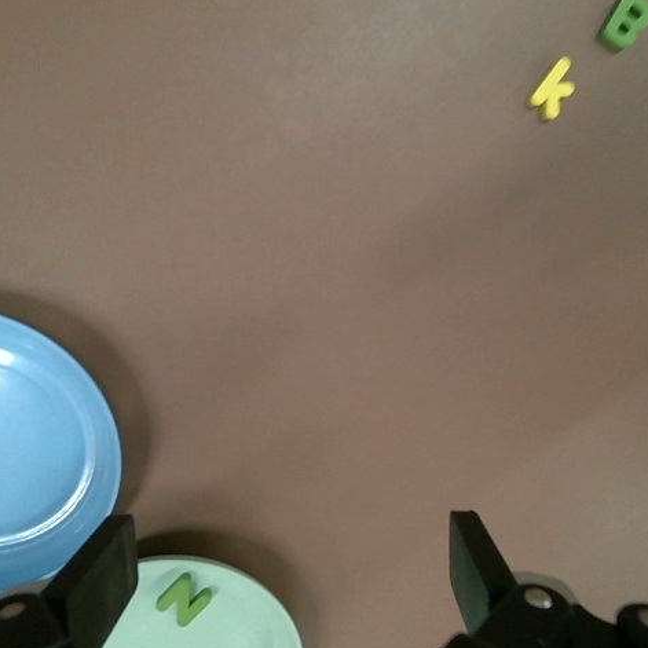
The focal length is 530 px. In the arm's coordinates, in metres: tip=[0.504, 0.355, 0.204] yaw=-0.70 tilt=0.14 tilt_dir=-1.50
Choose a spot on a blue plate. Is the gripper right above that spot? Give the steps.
Blue plate: pixel (4, 440)
Spot straight below the gripper: (282, 349)
Offset right in the image ≈ -0.189 m
Offset up in the image ≈ -0.055 m
Image right, in the arm's axes = (cos(yaw), sin(yaw)) = (cos(-0.70), sin(-0.70)) = (0.765, -0.644)
Image up, in the arm's axes = (-sin(yaw), cos(yaw)) = (0.644, 0.765)
Move = offset right × image right + offset up × image up = -0.189 × (0.765, -0.644) + (-0.055) × (0.644, 0.765) = (-0.180, 0.080) m
New position = tip + move = (0.504, 0.355) + (-0.180, 0.080) = (0.324, 0.435) m
Length of the move = √((-0.180)² + 0.080²) = 0.197 m
Lined up (within 0.02 m)? 0.197 ≥ 0.02, so no
